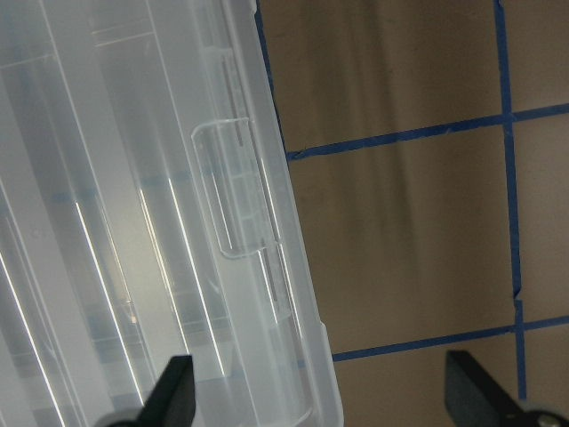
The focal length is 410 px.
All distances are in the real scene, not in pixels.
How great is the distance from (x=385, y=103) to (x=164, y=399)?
375 mm

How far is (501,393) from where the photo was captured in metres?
0.115

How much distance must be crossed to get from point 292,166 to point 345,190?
0.204 feet

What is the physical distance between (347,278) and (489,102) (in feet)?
0.785

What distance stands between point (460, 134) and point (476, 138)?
0.70 inches

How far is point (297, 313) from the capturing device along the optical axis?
29.8cm

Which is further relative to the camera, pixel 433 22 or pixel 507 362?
pixel 507 362

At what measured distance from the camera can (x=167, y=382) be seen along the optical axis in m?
0.124

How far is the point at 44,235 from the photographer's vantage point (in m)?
0.403

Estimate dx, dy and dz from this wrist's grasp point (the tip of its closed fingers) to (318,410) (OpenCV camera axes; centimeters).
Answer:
(1.1, 8.9, 14.7)

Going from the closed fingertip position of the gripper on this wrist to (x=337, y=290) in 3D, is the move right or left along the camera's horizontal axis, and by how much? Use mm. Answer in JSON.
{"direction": "right", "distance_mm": 43}

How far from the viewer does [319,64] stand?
16.41 inches

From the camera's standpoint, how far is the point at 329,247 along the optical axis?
45.5 centimetres

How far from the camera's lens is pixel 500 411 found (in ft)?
0.360

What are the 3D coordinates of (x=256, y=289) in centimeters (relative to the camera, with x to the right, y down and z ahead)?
(-2.9, 6.9, 36.2)

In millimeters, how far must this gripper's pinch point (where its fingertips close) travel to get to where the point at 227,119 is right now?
254

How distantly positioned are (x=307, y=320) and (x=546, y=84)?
1.157ft

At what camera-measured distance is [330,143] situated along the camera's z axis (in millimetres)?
432

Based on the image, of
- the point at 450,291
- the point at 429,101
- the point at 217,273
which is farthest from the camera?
the point at 450,291

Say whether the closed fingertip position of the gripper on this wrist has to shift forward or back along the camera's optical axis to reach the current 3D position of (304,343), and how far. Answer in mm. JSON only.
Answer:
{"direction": "forward", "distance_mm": 137}

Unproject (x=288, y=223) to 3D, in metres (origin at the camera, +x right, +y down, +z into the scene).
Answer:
(-0.001, 0.009, 0.272)

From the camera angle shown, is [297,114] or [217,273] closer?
[217,273]

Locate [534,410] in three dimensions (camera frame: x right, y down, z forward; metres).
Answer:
(0.300, 0.245, 0.500)

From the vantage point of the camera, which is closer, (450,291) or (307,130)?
(307,130)

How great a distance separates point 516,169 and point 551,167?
0.126ft

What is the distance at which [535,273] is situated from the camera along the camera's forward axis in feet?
1.520

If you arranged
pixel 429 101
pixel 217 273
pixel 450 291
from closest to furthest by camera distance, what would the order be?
1. pixel 217 273
2. pixel 429 101
3. pixel 450 291
